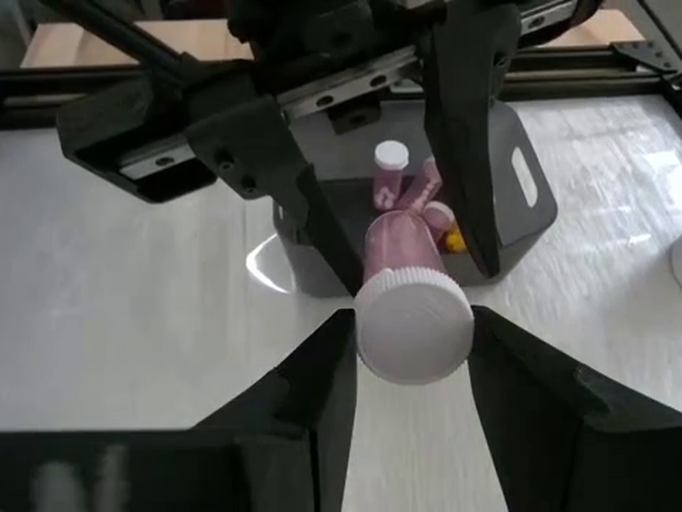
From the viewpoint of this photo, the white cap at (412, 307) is 92 mm away.
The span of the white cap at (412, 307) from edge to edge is 24 mm.
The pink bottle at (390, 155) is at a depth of 352 mm.
